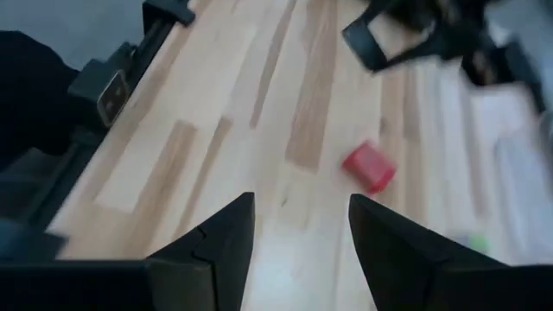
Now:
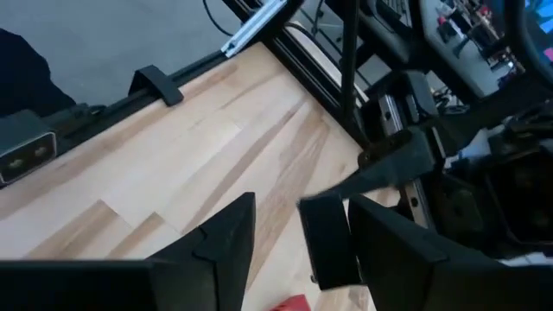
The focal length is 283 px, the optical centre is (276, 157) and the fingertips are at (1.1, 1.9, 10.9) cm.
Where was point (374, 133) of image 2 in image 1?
out of view
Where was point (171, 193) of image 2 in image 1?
[227, 97]
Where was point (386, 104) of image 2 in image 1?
out of view
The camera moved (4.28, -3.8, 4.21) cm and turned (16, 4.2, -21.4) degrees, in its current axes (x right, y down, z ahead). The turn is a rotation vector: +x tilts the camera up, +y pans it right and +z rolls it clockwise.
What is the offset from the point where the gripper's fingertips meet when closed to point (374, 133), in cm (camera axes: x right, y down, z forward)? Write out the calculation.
Same point in image 1: out of view, so can't triangulate
Estimated depth ~ 20.6 cm
Right of the camera = (x - centre x) * depth / focal length = (374 - 276) * 20.6 / 283 = 7.1 cm
Down from the camera = (y - centre y) * depth / focal length = (133 - 157) * 20.6 / 283 = -1.7 cm
From the fingertips = (right, down, depth) - fingertips = (7.1, -1.7, 20.6) - (1.1, 1.9, 10.9) = (6.0, -3.6, 9.7) cm
Is that point where the fingertips would close? no
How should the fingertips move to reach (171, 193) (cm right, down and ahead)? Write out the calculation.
Same point in image 1: (227, 97)
Lens distortion: small
With the camera's turn undone = (227, 97) rotated by (-16, -4.2, 21.4) degrees = (218, 158)
Parallax in x = 218 - 171 = 47 px
Pixels from centre = 218 - 276 = -58 px
Depth = (focal length * move right - pixels from centre * move ahead) / parallax = (283 * 4.28 - (-58) * 4.21) / 47 = (1211.24 - (-244.18)) / 47 = 1455.42 / 47 = 31.0 cm
Right of the camera = (x - centre x) * depth / focal length = (171 - 276) * 31.0 / 283 = -11.5 cm
Down from the camera = (y - centre y) * depth / focal length = (193 - 157) * 31.0 / 283 = 3.9 cm
From the fingertips = (right, down, depth) - fingertips = (-11.5, 3.9, 31.0) - (1.1, 1.9, 10.9) = (-12.6, 2.0, 20.1) cm
Is that point where the fingertips would close? no
